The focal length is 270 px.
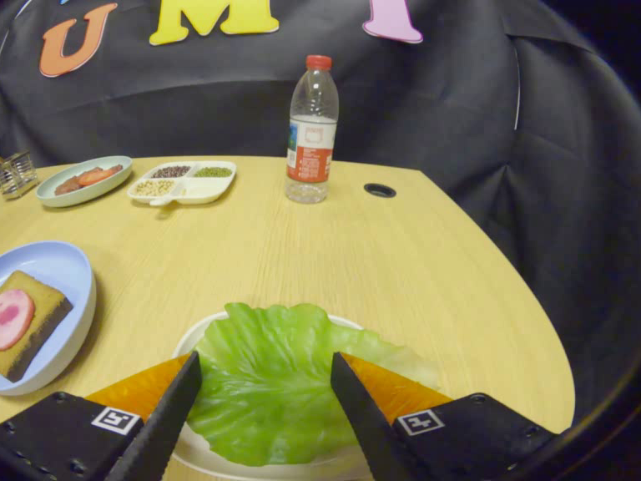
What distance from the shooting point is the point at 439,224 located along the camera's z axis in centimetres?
36.9

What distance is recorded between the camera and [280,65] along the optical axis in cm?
51.6

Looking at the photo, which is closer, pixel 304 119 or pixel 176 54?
pixel 304 119

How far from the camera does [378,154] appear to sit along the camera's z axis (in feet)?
2.27

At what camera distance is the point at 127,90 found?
0.47 m

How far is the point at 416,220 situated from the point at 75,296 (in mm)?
421

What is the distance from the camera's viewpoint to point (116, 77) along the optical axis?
434 millimetres

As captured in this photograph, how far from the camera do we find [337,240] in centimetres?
30.2

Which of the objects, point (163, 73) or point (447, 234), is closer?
point (447, 234)

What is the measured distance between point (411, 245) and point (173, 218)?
0.30 meters

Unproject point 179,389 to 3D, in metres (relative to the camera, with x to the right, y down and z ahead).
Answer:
(-0.060, 0.078, 0.090)

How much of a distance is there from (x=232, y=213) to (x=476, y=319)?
0.31 meters

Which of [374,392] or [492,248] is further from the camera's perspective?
[492,248]

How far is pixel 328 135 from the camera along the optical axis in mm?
325

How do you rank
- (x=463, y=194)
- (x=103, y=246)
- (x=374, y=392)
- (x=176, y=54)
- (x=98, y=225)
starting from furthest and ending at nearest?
1. (x=463, y=194)
2. (x=176, y=54)
3. (x=98, y=225)
4. (x=103, y=246)
5. (x=374, y=392)

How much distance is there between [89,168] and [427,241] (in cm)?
66.2

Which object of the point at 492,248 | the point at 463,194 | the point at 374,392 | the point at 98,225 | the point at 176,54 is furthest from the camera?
the point at 463,194

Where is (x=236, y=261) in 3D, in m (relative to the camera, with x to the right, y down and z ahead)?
(-0.079, 0.024, 0.247)

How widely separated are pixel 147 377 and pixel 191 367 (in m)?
0.03

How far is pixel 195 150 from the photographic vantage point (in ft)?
2.05

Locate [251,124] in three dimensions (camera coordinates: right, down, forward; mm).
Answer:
(-165, -338, 608)

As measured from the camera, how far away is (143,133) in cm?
56.1

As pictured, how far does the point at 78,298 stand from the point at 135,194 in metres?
0.23
